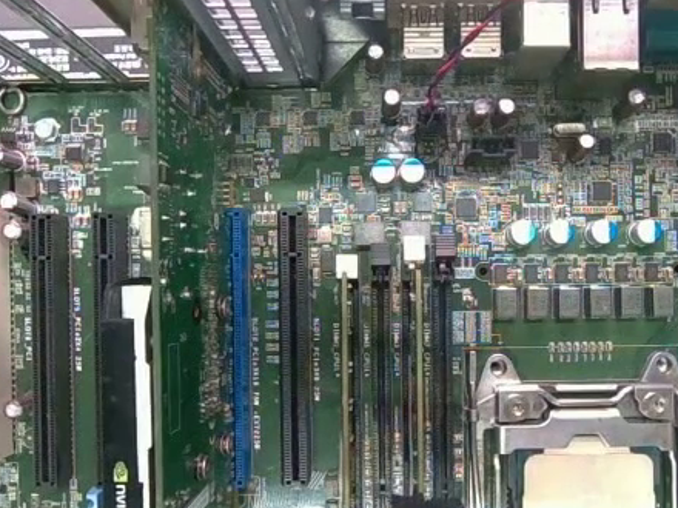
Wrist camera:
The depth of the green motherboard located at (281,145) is 0.211 m.
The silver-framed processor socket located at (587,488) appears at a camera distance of 0.188 m.
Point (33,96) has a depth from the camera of 0.218 m.
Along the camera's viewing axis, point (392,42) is 0.202 m out.
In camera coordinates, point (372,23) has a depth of 0.197 m.
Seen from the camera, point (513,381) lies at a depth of 0.198 m.
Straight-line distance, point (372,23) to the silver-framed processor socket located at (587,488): 0.165 m.
